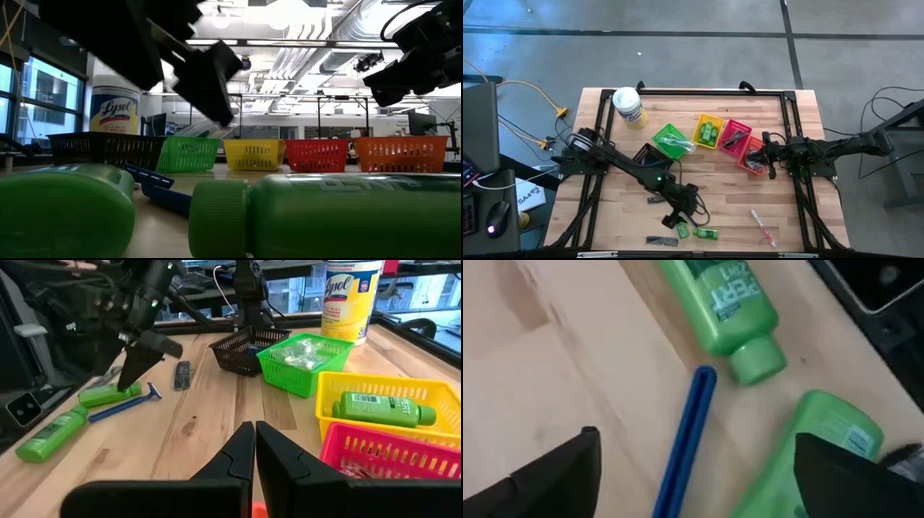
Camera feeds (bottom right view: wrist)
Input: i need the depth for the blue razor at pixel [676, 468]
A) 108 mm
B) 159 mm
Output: B
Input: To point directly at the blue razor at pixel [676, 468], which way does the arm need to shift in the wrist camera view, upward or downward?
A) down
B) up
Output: A
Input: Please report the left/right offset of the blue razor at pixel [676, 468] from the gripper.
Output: left by 6 mm
